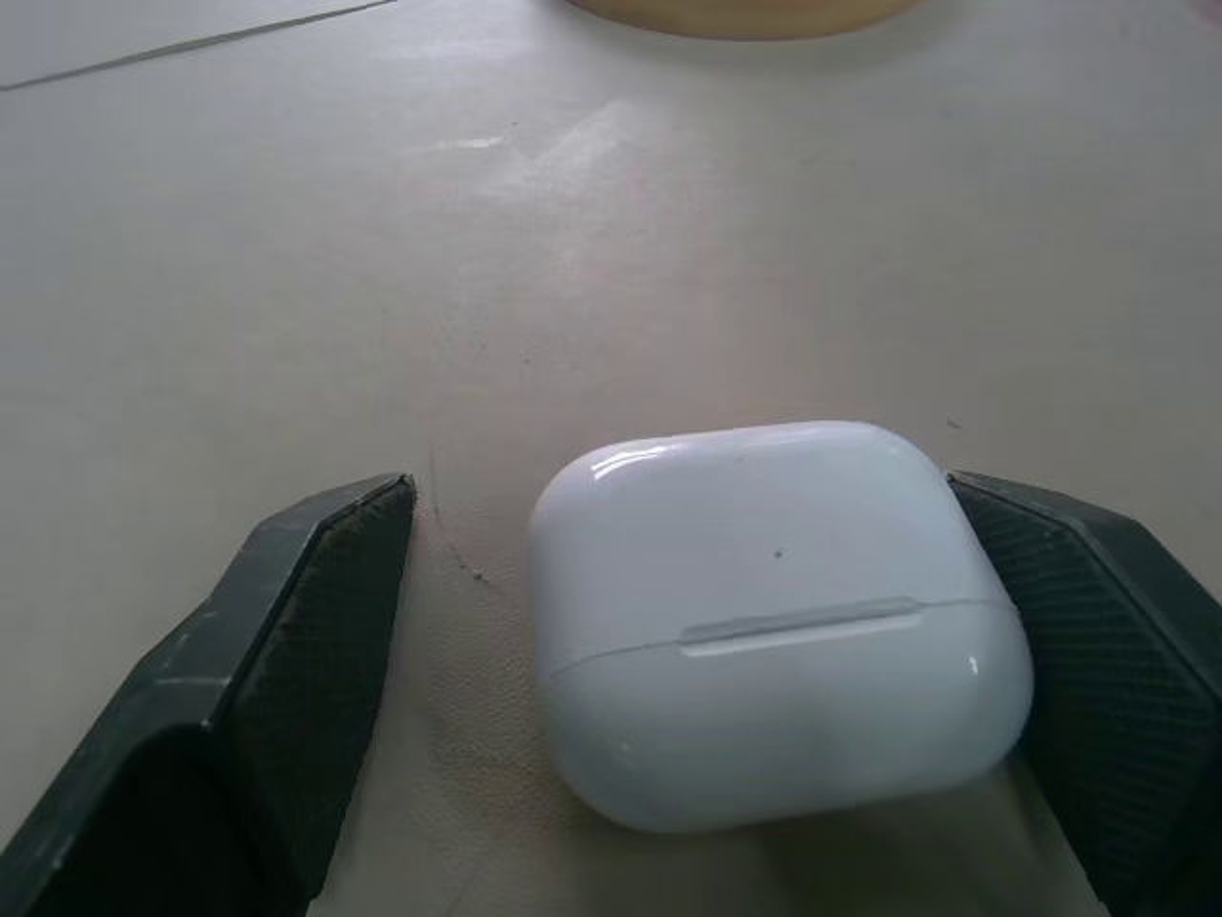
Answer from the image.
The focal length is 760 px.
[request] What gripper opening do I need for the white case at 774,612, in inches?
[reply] 2.0 in
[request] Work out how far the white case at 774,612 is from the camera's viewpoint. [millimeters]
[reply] 76 mm
